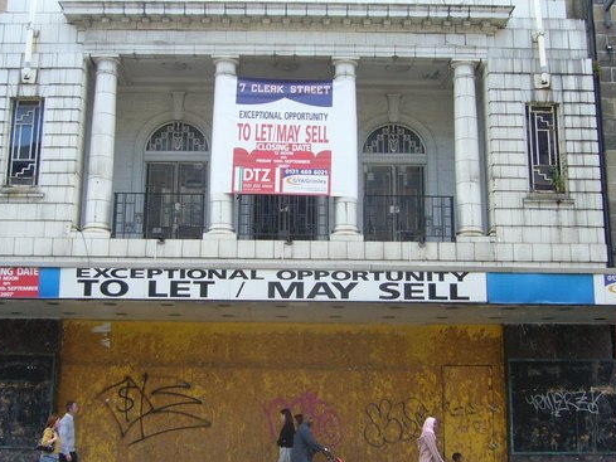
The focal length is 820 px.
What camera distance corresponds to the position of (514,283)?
15.2 m

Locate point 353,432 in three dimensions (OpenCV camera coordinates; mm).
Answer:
(940, 4188, 17143)

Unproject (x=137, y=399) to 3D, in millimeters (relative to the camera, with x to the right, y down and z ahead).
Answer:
(-3548, 3521, 17077)

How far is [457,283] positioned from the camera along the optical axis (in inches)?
597

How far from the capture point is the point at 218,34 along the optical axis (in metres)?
17.7

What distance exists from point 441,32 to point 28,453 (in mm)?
12347

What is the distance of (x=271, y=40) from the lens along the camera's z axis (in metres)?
17.7

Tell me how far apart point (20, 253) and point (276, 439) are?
21.3ft

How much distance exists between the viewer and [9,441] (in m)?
16.4

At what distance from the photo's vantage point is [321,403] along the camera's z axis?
1724cm

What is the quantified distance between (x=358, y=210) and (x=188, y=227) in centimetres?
394

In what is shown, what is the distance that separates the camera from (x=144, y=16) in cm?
1748

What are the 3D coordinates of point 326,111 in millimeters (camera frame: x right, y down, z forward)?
(398, -2527, 17317)

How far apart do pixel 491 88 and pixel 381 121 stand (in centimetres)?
300

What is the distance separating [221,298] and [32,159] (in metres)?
5.60

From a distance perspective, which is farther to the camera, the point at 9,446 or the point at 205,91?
the point at 205,91

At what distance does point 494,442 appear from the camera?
673 inches

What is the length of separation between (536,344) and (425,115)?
603cm

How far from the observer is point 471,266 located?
16.3m

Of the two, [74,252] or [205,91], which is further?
[205,91]
